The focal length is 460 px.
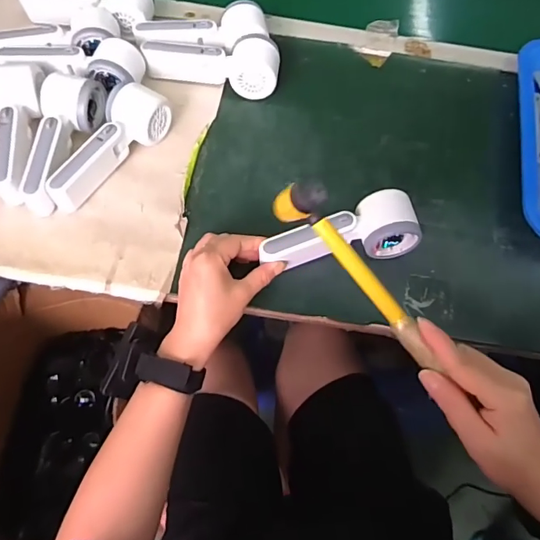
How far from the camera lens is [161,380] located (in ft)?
1.312

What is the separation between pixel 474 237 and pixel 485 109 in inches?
7.99

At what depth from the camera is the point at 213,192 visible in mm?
524

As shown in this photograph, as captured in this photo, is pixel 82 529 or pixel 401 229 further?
pixel 401 229

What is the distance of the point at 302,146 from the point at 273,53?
11.8 cm

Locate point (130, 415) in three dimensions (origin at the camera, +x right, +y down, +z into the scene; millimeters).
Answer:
(-123, 128, 402)

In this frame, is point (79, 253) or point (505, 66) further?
point (505, 66)

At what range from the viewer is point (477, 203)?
53.7 centimetres

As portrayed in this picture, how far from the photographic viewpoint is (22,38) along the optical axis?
552 mm

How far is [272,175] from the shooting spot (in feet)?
1.770

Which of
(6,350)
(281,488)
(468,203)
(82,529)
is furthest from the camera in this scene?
(6,350)

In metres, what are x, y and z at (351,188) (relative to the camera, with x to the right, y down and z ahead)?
(0.095, -0.095, 0.535)

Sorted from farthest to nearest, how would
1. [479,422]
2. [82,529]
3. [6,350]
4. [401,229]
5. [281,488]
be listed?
[6,350] → [281,488] → [401,229] → [82,529] → [479,422]

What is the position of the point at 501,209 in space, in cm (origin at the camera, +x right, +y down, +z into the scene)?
(26.7, -6.9, 52.8)

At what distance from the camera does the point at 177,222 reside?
49.5cm

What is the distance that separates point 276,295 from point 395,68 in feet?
1.241

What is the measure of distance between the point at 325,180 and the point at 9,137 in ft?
1.141

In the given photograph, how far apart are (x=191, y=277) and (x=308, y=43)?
0.406 meters

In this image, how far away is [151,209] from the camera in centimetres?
50.2

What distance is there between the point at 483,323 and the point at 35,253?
0.465 metres

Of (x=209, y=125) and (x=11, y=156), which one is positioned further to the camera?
(x=209, y=125)

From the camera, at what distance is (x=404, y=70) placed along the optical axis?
0.626 m

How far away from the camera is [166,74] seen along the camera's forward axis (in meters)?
0.587
